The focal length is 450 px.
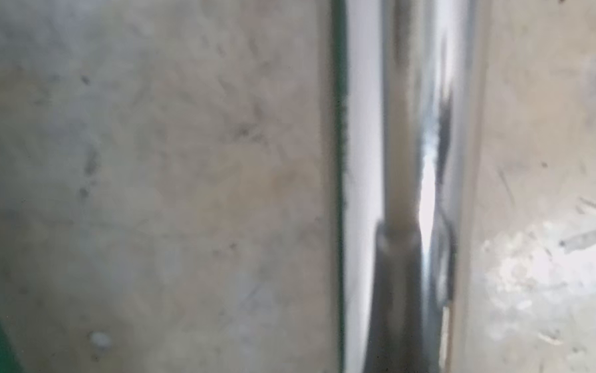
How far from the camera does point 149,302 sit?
0.296 ft

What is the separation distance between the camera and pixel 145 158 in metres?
0.082

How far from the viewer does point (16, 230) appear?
0.088 m

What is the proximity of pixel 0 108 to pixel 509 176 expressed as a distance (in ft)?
0.282

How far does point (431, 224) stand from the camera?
6.8 centimetres

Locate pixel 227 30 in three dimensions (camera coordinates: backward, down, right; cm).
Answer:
(-7.3, -2.3, -1.0)

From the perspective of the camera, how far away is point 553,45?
6.7 centimetres

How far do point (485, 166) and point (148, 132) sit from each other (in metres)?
0.058

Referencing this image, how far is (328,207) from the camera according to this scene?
8.0 cm

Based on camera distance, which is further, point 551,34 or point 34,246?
point 34,246

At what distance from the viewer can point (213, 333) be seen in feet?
0.299

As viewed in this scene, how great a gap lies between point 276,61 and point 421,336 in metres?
0.048

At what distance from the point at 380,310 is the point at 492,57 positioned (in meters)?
0.043

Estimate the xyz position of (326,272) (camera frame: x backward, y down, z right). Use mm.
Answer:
(-84, 15, 6)

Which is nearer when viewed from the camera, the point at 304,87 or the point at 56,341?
the point at 304,87

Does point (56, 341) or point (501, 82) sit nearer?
point (501, 82)

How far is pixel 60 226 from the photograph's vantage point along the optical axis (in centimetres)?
8.7

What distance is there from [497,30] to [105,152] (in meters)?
0.068

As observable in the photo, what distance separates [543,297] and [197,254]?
66mm

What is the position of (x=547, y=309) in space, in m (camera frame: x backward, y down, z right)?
(-0.082, 0.023, 0.050)

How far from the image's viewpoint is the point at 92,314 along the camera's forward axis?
0.303ft
